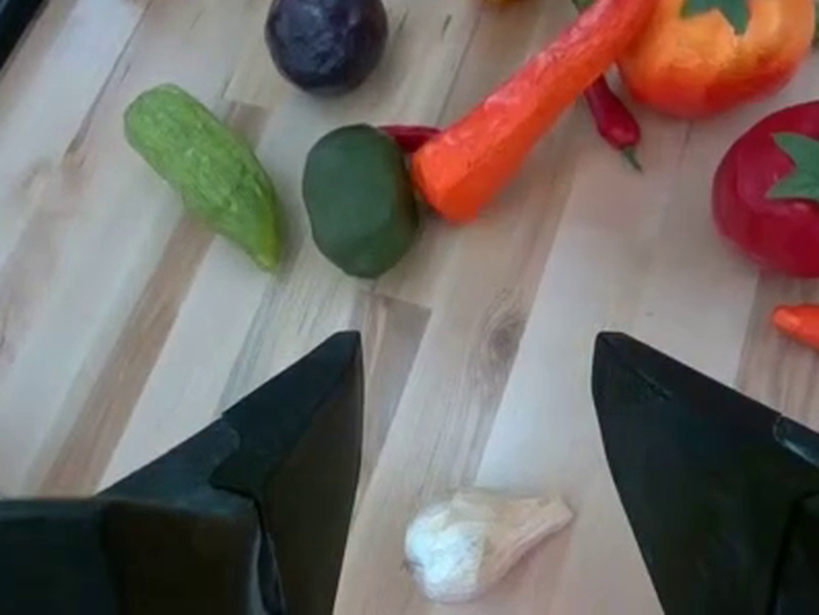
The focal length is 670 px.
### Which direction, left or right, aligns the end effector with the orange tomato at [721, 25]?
Right.

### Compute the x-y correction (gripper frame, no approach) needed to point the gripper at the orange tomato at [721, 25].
Right 11.0 cm; up 4.9 cm.

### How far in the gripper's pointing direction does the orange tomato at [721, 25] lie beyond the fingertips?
18.3 cm.

